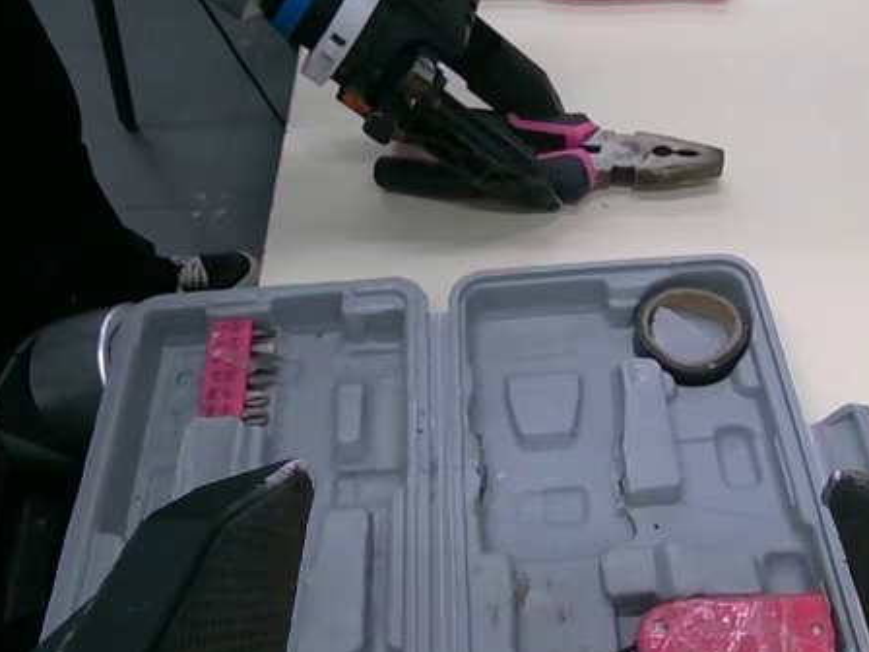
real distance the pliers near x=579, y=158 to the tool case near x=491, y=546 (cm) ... 17.7
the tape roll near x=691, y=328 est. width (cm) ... 4.4
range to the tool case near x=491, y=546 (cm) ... 25.5
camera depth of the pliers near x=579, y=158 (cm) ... 32.8
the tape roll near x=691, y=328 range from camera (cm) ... 28.7
